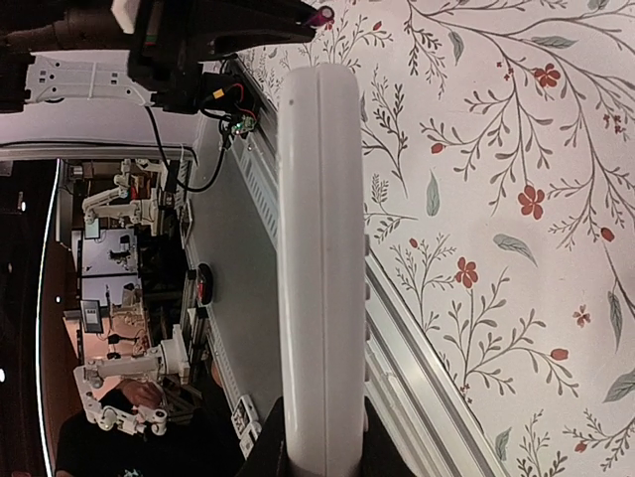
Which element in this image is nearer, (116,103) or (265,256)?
(265,256)

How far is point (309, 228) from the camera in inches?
2.34

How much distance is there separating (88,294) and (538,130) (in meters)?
4.055

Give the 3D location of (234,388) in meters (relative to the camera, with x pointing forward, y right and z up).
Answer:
(0.613, -0.168, -0.299)

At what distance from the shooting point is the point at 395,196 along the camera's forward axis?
25.5cm

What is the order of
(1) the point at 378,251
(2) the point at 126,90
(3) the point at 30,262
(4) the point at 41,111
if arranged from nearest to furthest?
(1) the point at 378,251 → (2) the point at 126,90 → (4) the point at 41,111 → (3) the point at 30,262

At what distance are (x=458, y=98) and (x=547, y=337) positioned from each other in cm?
15.9

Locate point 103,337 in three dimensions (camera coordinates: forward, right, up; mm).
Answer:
(3056, -2341, -1089)

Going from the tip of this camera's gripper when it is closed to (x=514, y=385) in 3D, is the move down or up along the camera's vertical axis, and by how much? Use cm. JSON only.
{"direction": "down", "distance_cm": 3.8}

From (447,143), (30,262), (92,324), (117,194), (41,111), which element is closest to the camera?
(447,143)

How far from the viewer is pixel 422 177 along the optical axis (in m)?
0.232

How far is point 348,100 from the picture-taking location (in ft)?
0.197

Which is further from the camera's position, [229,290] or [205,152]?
[205,152]

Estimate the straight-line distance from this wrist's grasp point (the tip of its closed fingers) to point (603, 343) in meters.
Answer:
0.150

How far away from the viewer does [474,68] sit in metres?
0.186

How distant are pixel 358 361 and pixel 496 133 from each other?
17.7 centimetres

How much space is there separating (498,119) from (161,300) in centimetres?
350.1

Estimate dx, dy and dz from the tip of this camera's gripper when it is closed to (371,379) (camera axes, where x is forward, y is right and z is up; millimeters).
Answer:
(188, 45, -73)

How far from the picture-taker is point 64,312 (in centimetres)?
285.8

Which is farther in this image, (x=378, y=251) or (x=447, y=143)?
(x=378, y=251)

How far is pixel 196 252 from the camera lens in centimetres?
79.3

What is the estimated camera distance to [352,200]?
0.198 ft

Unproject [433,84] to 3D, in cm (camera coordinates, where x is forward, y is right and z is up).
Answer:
(21.6, 8.1, 10.8)

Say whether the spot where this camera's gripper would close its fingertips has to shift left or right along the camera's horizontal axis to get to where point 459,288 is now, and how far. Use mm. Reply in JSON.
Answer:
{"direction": "right", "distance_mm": 91}

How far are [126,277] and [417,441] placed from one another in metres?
3.889

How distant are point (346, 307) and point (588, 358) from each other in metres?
0.165

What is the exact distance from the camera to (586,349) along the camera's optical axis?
0.135 metres
